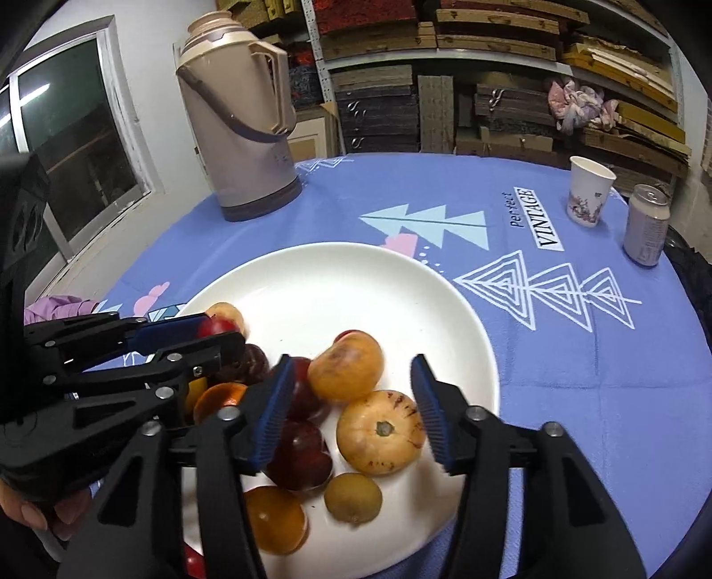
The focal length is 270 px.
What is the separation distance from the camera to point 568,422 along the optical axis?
4.88 inches

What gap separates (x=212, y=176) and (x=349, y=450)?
1.486ft

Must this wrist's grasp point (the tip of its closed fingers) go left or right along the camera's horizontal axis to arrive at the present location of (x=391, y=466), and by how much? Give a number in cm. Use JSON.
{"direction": "right", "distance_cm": 1.8}

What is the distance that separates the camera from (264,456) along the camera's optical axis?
0.065m

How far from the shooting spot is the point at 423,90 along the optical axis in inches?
37.44

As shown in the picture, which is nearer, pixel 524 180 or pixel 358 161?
pixel 524 180

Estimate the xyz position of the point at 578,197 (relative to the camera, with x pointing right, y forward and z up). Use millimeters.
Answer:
(304, 255, 129)

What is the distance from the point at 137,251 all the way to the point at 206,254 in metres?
1.055

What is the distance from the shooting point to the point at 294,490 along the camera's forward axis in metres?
0.110

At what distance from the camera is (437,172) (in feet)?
1.404

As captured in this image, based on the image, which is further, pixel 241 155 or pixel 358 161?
pixel 358 161

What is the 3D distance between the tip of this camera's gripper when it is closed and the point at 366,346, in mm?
21

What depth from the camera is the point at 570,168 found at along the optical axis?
0.845 metres

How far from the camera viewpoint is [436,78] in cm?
88.7

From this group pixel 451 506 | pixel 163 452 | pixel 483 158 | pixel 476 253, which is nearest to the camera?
pixel 163 452

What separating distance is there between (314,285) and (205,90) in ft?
1.091

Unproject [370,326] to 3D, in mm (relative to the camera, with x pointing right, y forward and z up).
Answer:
(14, 207, -25)

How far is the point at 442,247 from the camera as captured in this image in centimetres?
27.6

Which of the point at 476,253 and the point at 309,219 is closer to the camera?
the point at 476,253

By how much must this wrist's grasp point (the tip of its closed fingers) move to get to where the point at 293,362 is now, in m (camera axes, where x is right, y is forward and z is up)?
(-0.027, -0.015, 0.006)

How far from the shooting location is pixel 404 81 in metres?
0.940

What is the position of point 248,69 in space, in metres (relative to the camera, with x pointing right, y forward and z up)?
(-0.154, 0.281, 0.332)

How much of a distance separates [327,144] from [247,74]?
97.7 centimetres

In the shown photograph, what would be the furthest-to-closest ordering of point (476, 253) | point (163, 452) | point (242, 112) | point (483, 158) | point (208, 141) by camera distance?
1. point (483, 158)
2. point (208, 141)
3. point (242, 112)
4. point (476, 253)
5. point (163, 452)

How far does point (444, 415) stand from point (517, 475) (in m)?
0.107

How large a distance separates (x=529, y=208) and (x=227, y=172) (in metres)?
0.458

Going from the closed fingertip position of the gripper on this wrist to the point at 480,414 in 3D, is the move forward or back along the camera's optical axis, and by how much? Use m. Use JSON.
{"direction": "back", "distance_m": 0.057}
